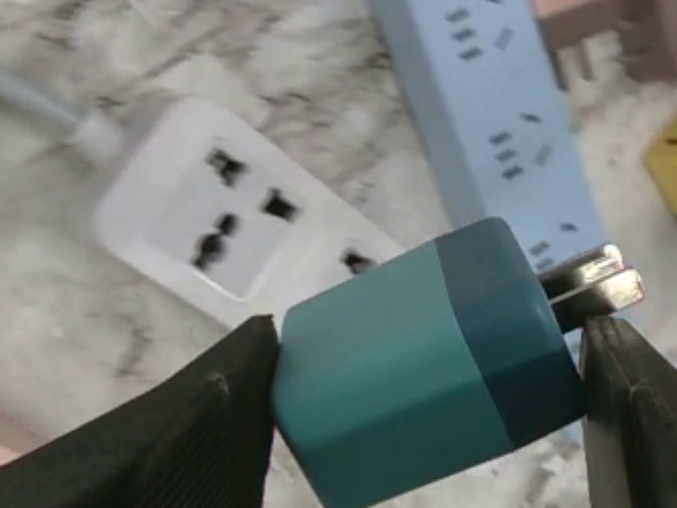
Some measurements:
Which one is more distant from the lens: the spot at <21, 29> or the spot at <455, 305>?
The spot at <21, 29>
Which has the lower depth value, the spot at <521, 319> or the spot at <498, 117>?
The spot at <521, 319>
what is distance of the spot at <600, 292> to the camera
5.5 inches
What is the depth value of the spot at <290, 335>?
5.8 inches
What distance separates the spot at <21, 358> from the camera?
10.2 inches
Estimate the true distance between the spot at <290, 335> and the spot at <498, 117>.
6.3 inches
